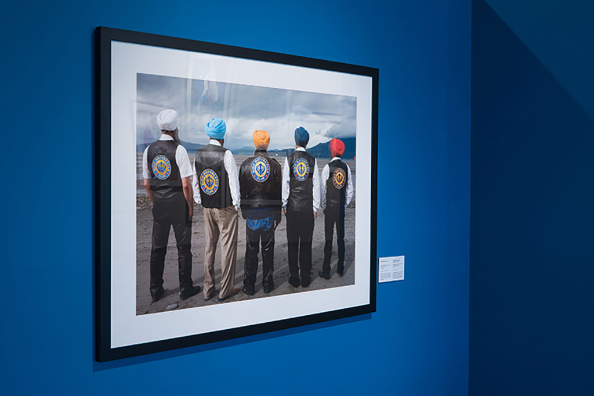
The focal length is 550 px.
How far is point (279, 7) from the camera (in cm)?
209.6
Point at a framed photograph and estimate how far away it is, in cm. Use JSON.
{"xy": [227, 191], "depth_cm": 197.6}
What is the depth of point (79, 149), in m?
1.756
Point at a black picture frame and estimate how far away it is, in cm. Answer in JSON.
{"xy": [105, 189], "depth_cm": 176.7}
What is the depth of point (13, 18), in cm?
166.1
